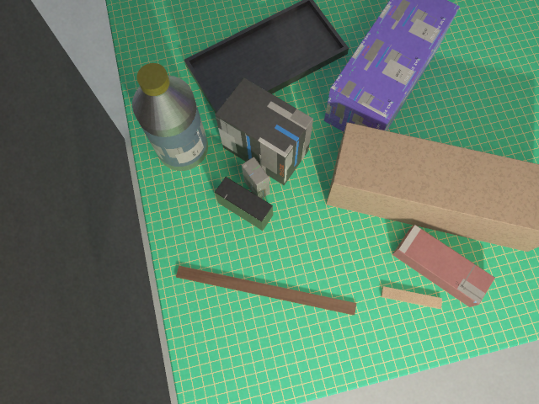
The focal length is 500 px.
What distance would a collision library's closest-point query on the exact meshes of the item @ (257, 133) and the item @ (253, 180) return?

Roughly 0.7 centimeters

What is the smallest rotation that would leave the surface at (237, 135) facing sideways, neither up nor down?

Roughly 0°

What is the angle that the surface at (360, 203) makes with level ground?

Roughly 90°

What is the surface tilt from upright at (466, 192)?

Roughly 90°

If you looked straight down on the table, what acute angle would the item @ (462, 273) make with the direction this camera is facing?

Roughly 52°

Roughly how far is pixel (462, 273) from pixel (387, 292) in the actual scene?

Roughly 8.7 centimeters

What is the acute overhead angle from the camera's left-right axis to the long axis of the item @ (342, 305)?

Roughly 12°

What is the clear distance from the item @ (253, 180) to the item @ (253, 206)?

Roughly 0.6 centimeters

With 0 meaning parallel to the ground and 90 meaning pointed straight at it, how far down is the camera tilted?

Roughly 72°

